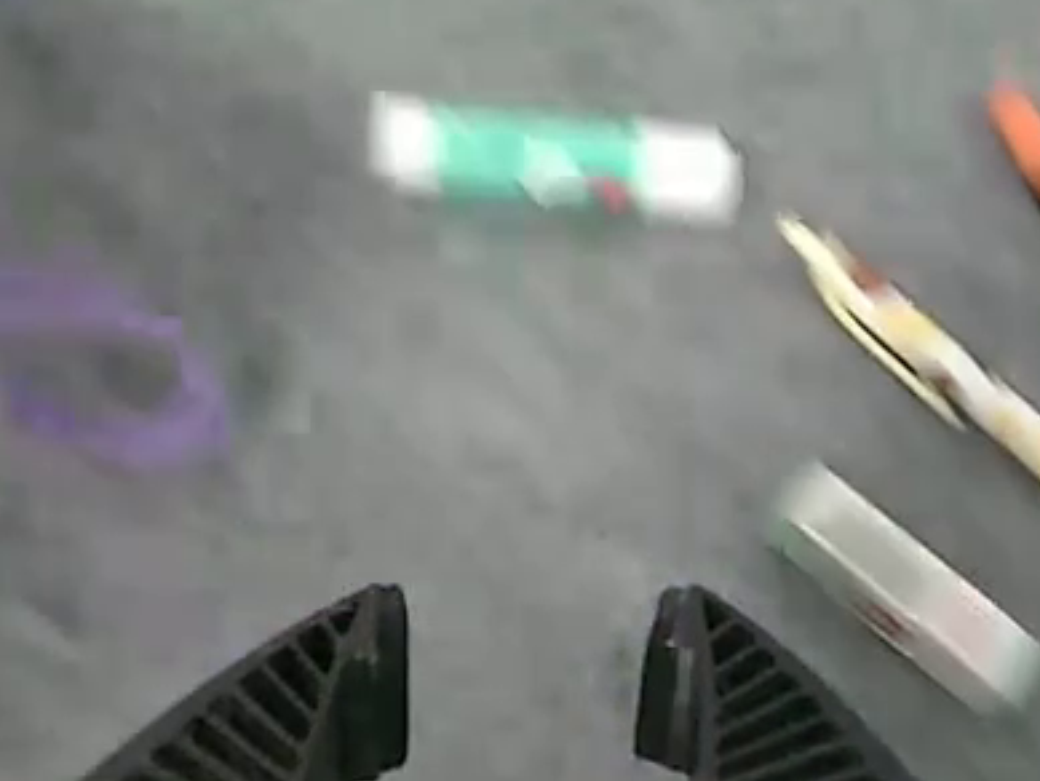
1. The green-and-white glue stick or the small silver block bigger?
green-and-white glue stick
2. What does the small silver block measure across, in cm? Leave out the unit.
2.3
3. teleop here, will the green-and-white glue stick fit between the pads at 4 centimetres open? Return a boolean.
True
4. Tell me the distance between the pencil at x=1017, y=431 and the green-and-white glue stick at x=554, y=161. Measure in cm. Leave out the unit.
12.1
